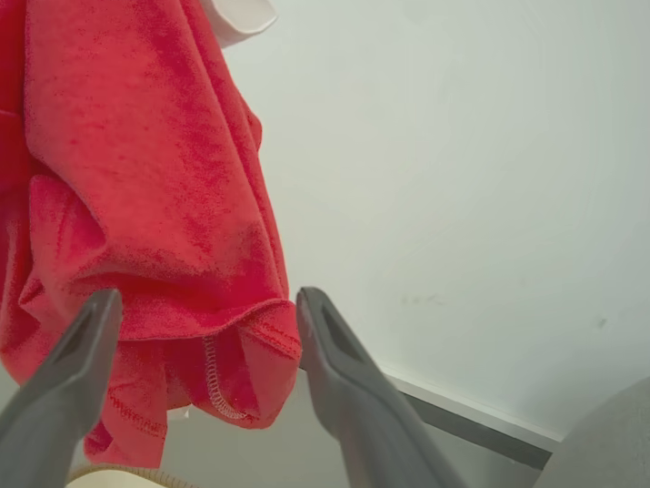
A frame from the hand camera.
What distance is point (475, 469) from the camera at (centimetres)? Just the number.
63

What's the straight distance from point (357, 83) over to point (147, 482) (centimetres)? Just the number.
50

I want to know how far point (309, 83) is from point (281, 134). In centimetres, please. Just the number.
7

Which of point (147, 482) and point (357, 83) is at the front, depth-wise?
point (147, 482)

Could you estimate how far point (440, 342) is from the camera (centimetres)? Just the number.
63

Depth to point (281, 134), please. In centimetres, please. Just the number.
61

